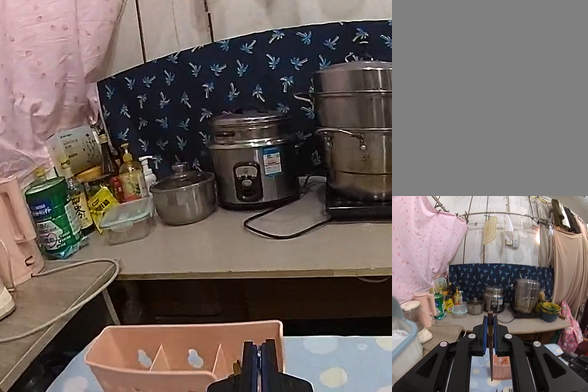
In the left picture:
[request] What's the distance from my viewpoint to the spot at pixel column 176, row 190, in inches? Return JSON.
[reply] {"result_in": 36.1}
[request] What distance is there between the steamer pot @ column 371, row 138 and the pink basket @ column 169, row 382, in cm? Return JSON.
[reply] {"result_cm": 64.1}
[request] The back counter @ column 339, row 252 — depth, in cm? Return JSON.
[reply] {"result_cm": 61.2}
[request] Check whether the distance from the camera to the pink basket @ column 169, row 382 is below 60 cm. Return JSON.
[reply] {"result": true}
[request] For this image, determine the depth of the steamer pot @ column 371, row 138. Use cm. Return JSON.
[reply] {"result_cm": 66.0}
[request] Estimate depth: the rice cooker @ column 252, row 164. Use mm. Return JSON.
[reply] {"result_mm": 881}
